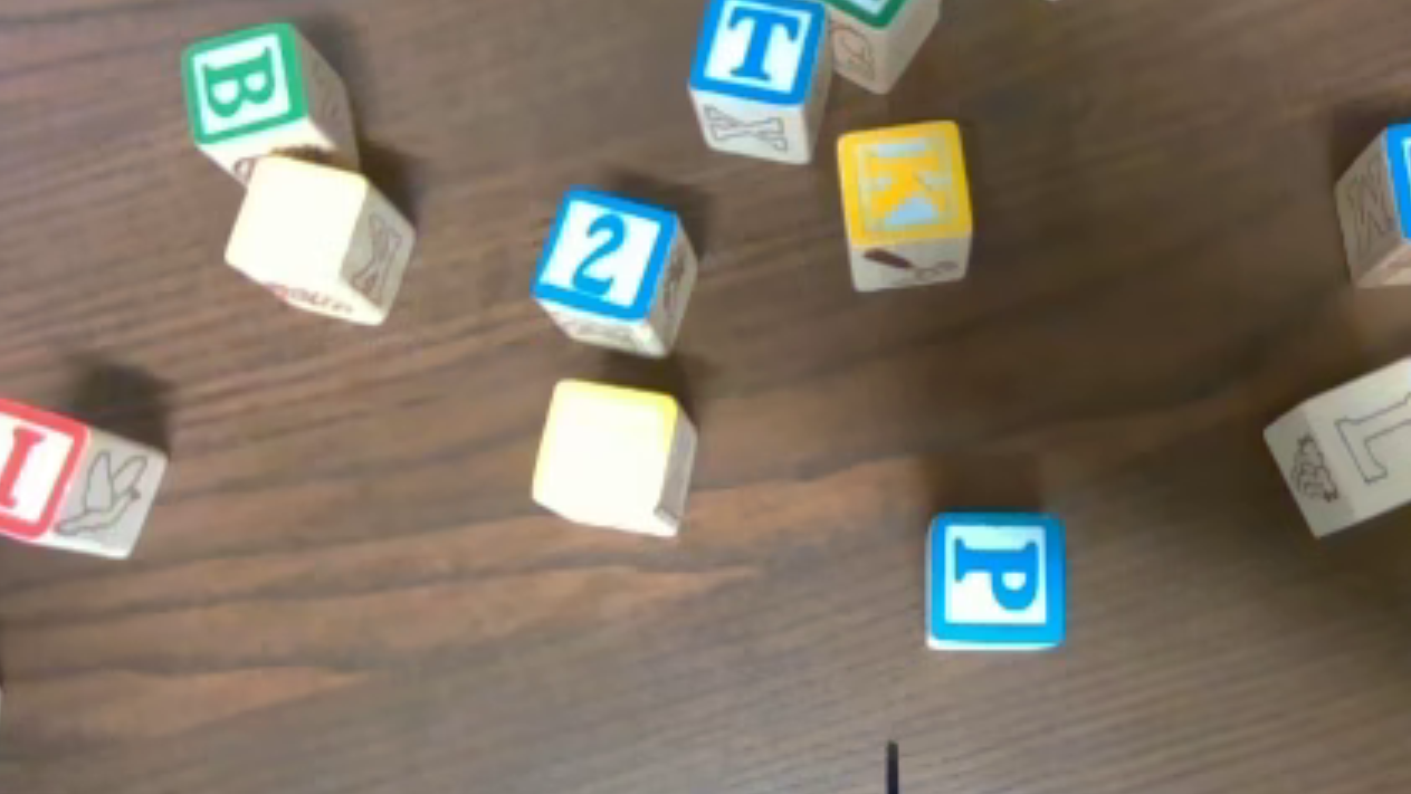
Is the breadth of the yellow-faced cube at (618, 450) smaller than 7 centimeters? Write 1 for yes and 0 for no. 1
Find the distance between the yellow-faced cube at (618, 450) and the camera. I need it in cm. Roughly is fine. 25 centimeters.
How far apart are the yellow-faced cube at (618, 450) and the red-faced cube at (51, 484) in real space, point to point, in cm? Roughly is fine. 14 centimeters.
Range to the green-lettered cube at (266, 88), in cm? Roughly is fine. 28 centimeters.
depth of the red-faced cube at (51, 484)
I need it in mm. 260 millimeters.
